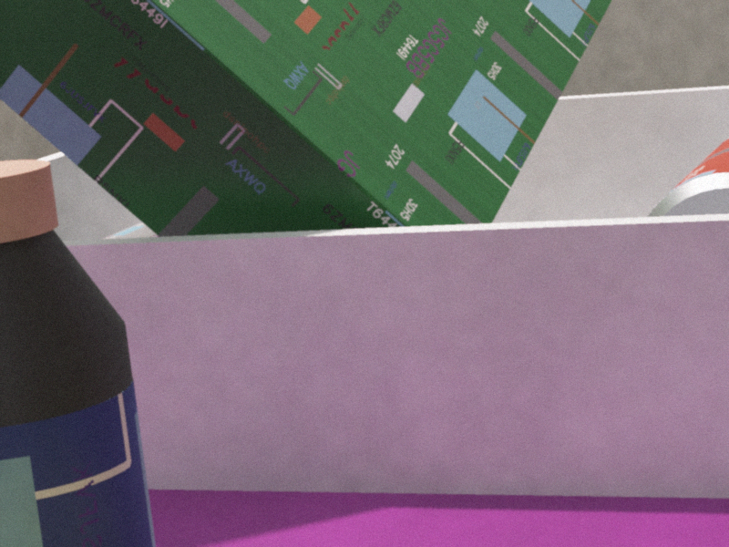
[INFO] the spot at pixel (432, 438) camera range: 507 mm
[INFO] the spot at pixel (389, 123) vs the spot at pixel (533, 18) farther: the spot at pixel (533, 18)
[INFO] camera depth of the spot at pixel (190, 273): 522 mm
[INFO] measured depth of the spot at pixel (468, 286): 494 mm
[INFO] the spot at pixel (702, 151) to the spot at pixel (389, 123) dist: 256 mm
